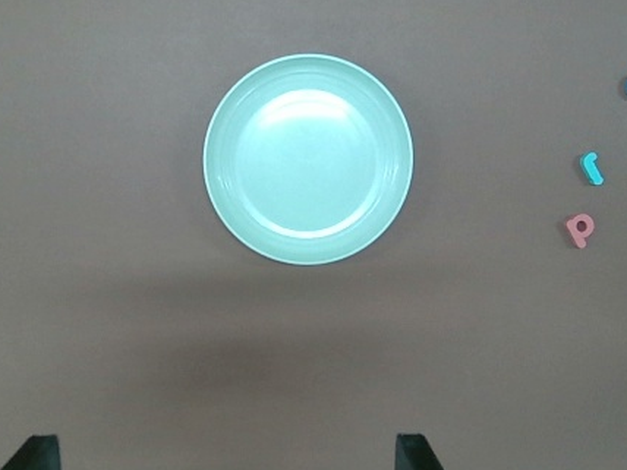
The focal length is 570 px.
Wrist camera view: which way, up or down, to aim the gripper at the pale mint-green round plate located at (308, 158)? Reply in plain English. Should be up.
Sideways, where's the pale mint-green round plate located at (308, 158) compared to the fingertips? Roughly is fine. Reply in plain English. About 2 inches right, I think.
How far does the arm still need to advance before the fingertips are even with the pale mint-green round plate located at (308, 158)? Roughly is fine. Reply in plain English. Estimated 16 inches.
